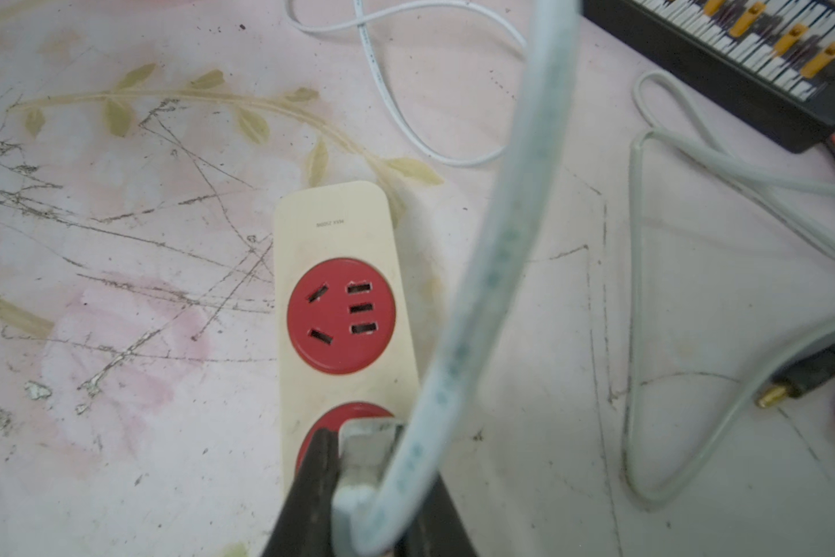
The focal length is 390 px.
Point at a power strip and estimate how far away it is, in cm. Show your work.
Pixel: (334, 229)
Opposite edges: (278, 337), (409, 331)
Span in pixels = sqrt((409 - 278)^2 + (337 - 331)^2) = 131 px
Actual span ≈ 4.5 cm
Distance = focal length * actual span / span in pixels = 390 * 4.5 / 131 = 13.4 cm
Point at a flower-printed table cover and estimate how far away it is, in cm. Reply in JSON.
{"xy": [76, 101], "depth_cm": 22.4}
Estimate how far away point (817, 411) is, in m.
0.135
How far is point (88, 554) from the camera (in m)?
0.135
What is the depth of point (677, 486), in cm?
12.8
